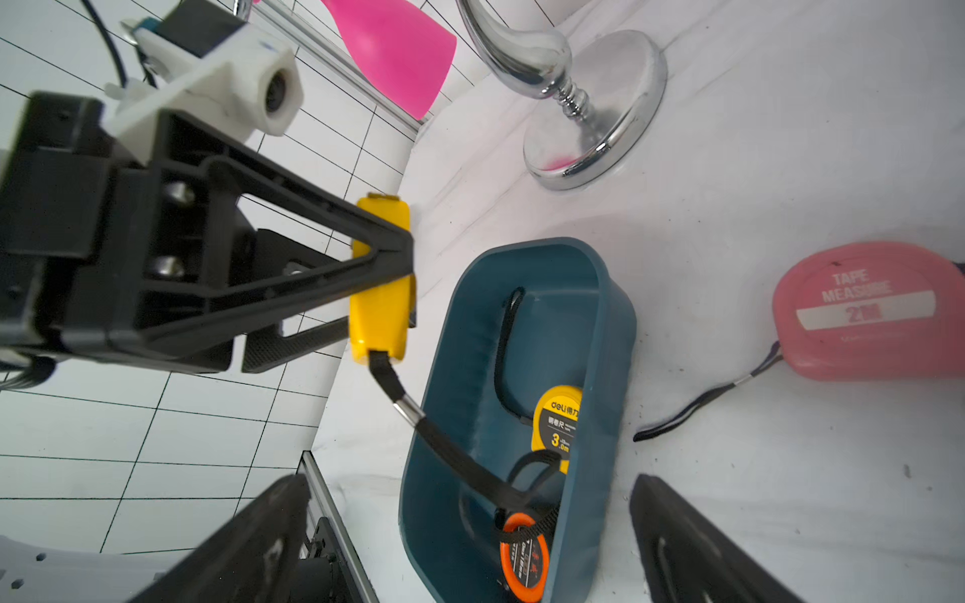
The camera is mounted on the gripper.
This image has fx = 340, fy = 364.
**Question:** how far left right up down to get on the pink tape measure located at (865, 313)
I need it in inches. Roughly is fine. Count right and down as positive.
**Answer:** (+7, -1)

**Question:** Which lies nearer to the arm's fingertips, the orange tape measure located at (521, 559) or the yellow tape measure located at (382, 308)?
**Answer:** yellow tape measure

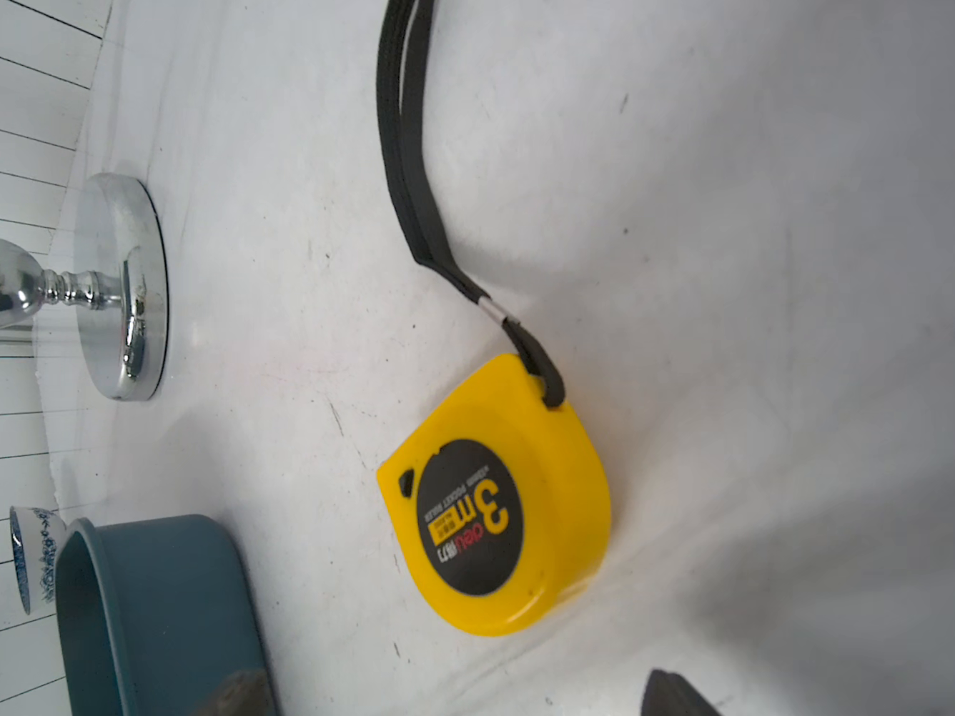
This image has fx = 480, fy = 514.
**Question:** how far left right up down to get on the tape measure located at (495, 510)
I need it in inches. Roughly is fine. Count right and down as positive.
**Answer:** (+0, -1)

